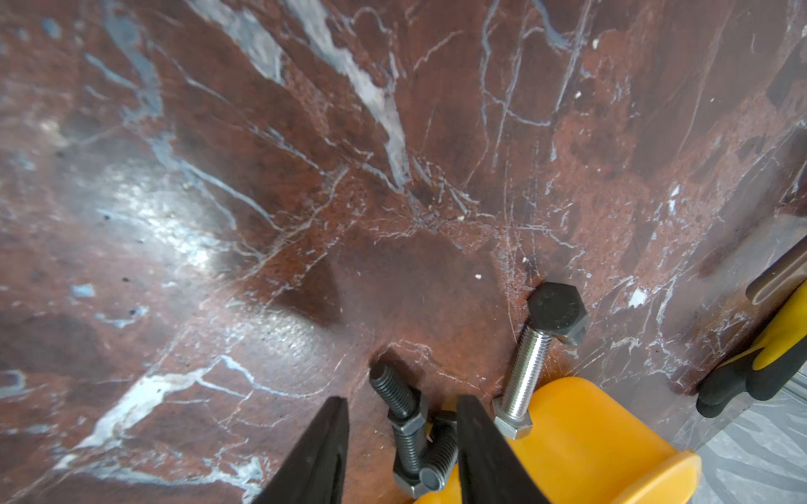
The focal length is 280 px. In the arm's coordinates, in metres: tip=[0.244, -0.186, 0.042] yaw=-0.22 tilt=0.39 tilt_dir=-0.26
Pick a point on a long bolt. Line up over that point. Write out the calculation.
Long bolt: pixel (536, 340)
Going straight down, the gripper lands at: (373, 342)
Offset right in the picture ≈ 0.084 m
Offset up in the picture ≈ -0.018 m
Picture right, in the arm's axes = (cos(yaw), sin(yaw)) = (cos(-0.22), sin(-0.22)) = (0.976, -0.218)
Picture up, in the arm's axes = (-sin(yaw), cos(yaw)) = (0.218, 0.976)
Move = offset right × picture right + offset up × picture up = 0.084 × (0.976, -0.218) + (-0.018) × (0.218, 0.976) = (0.078, -0.036) m
Goal = tip + move = (0.244, -0.186) + (0.078, -0.036) = (0.322, -0.222) m
Distance to move = √(0.078² + (-0.036)²) = 0.086 m
Lined up already (within 0.02 m)? 0.086 ≥ 0.02, so no
